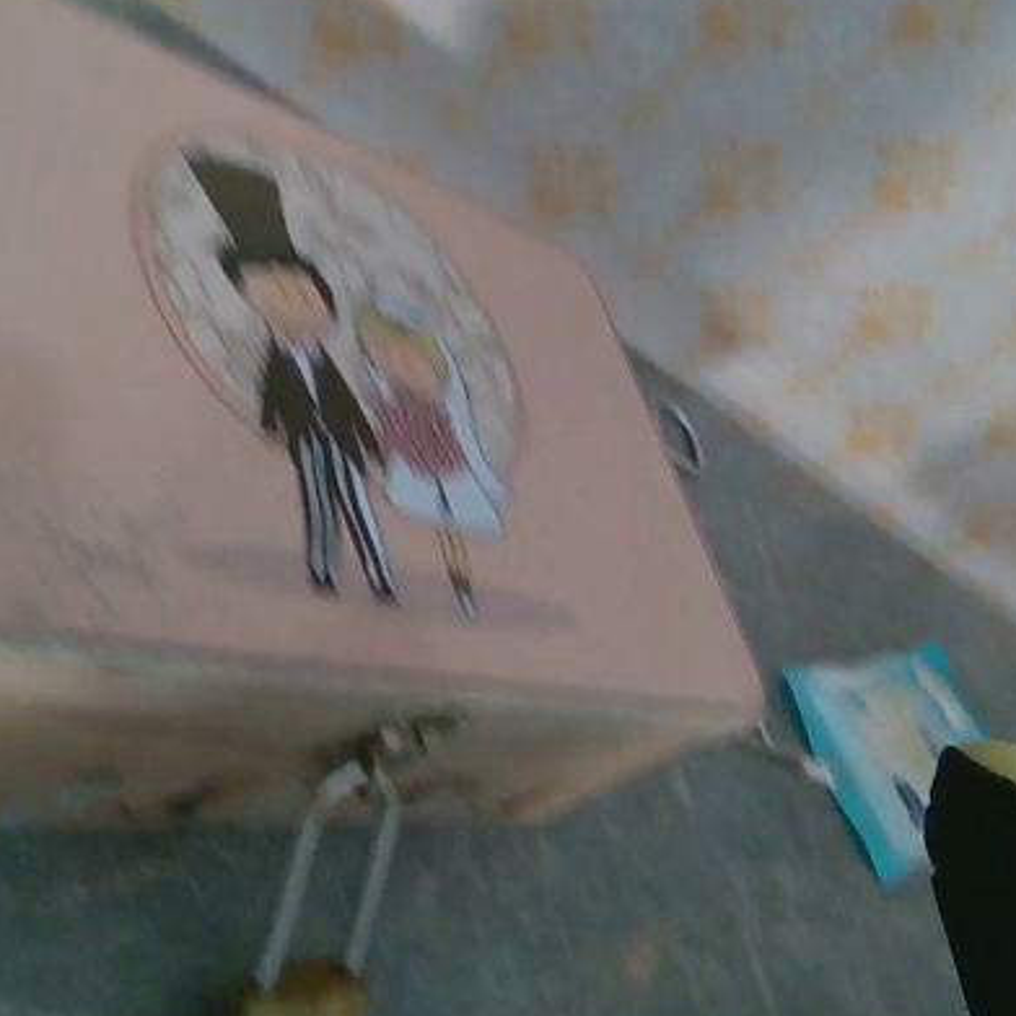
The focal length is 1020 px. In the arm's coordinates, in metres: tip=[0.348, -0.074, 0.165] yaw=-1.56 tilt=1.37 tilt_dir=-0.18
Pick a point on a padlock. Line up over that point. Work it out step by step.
Padlock: pixel (304, 1001)
Spot straight below the gripper: (103, 1000)
Error right in the image ≈ 0.068 m
Error up in the image ≈ 0.029 m
Image right, in the arm's axes = (cos(yaw), sin(yaw)) = (cos(-1.56), sin(-1.56)) = (0.011, -1.000)
Image up, in the arm's axes = (-sin(yaw), cos(yaw)) = (1.000, 0.011)
Move = error right × image right + error up × image up = 0.068 × (0.011, -1.000) + 0.029 × (1.000, 0.011) = (0.030, -0.068) m
New position = tip + move = (0.348, -0.074) + (0.030, -0.068) = (0.378, -0.142) m
Length of the move = √(0.030² + (-0.068)²) = 0.074 m
Lined up already (within 0.02 m)? 0.074 ≥ 0.02, so no
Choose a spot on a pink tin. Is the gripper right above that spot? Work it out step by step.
Pink tin: pixel (172, 447)
Spot straight below the gripper: (103, 1000)
Error right in the image ≈ -0.012 m (as if seen from straight overhead; perspective puts the point's pixel right of the landing spot)
Error up in the image ≈ 0.092 m
Image right, in the arm's axes = (cos(yaw), sin(yaw)) = (cos(-1.56), sin(-1.56)) = (0.011, -1.000)
Image up, in the arm's axes = (-sin(yaw), cos(yaw)) = (1.000, 0.011)
Move = error right × image right + error up × image up = -0.012 × (0.011, -1.000) + 0.092 × (1.000, 0.011) = (0.092, 0.013) m
New position = tip + move = (0.348, -0.074) + (0.092, 0.013) = (0.440, -0.061) m
Length of the move = √(0.092² + 0.013²) = 0.093 m
Lined up (within 0.02 m)? 0.093 ≥ 0.02, so no
